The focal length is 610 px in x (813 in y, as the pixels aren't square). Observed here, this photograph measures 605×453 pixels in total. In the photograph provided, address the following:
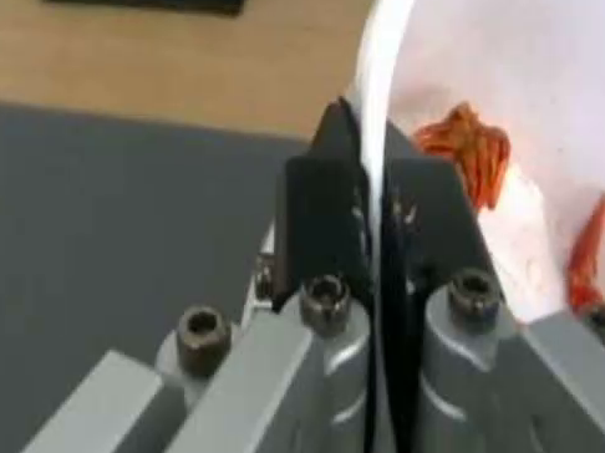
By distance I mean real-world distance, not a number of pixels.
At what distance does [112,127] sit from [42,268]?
0.396ft

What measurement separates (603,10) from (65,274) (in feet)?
1.116

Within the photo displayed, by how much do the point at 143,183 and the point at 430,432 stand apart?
0.403m

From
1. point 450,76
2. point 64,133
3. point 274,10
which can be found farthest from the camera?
point 274,10

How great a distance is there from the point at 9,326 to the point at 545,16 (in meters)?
0.328

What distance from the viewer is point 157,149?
49.7cm

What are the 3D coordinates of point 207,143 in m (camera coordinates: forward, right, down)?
(0.524, -0.083, -0.055)

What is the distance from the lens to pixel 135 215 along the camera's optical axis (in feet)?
1.491

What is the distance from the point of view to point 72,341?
386 millimetres

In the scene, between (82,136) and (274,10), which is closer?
(82,136)

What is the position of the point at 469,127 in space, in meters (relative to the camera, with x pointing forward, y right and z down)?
(0.220, 0.061, -0.028)

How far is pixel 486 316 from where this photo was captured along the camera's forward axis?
9.3 cm

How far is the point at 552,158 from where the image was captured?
9.29 inches

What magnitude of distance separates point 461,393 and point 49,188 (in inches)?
15.74

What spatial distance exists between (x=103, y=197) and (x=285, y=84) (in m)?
0.230

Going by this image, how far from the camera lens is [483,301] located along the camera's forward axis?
0.307 feet

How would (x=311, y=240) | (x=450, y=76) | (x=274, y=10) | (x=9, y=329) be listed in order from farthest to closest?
1. (x=274, y=10)
2. (x=9, y=329)
3. (x=450, y=76)
4. (x=311, y=240)

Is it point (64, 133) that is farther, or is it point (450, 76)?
point (64, 133)

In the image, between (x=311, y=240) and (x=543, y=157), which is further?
(x=543, y=157)

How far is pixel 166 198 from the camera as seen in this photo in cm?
47.4

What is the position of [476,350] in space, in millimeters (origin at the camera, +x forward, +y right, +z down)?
(92, 26, 14)

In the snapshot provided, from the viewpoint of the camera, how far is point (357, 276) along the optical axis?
0.102 meters

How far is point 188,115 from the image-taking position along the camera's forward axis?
53.3 cm
